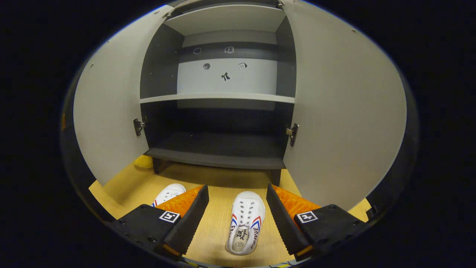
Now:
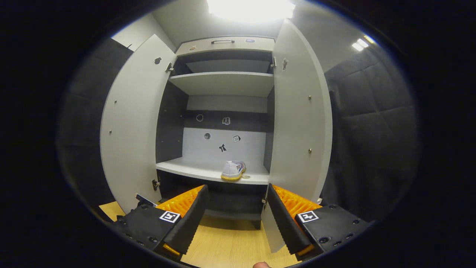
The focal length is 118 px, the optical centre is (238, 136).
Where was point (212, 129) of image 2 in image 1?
[212, 59]
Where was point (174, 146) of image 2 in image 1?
[167, 83]
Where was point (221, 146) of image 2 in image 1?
[224, 75]
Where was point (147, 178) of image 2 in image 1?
[128, 120]
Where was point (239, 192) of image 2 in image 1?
[249, 131]
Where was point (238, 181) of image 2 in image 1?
[253, 97]
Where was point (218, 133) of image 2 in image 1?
[220, 62]
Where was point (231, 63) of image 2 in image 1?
[233, 0]
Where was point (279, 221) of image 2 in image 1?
on the gripper
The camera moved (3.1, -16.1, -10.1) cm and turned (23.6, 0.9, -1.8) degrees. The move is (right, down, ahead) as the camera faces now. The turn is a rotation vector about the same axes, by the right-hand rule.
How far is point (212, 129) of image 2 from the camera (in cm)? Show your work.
Same point in image 1: (212, 59)
Lens distortion: too large to triangulate
Estimated depth ≈ 67.3 cm
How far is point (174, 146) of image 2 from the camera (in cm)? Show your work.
Same point in image 1: (167, 83)
Lens distortion: too large to triangulate
Estimated depth ≈ 57.2 cm
